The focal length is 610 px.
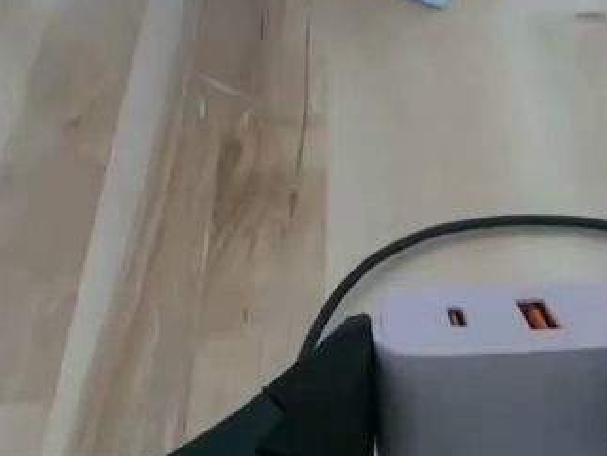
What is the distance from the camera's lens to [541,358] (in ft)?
0.27

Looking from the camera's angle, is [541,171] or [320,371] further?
[541,171]

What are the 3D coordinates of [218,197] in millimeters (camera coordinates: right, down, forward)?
(-31, -12, 248)

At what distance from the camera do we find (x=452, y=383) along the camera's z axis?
8.5 cm

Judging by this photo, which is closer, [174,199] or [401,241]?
[401,241]

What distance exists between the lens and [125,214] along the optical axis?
251mm

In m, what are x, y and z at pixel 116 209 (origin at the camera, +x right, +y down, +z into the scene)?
(-0.069, -0.007, 0.253)

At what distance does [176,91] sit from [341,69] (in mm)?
72

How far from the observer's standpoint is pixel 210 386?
8.22 inches

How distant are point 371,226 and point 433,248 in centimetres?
2.5

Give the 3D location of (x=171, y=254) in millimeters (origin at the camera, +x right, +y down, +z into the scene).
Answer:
(-47, 10, 238)

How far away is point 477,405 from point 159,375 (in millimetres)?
149

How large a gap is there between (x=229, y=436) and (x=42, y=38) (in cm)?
29.1

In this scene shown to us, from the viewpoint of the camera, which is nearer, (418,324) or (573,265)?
(418,324)

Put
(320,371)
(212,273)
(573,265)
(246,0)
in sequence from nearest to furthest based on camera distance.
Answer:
(320,371)
(573,265)
(212,273)
(246,0)

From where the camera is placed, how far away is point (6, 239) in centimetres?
25.3

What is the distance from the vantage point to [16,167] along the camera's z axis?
27.1cm

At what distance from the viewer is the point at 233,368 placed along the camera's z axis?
21.1 centimetres

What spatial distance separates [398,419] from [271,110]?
198mm

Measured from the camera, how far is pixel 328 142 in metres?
0.26

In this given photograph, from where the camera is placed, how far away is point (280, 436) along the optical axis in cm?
6.3

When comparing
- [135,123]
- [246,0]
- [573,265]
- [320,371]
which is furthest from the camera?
[246,0]
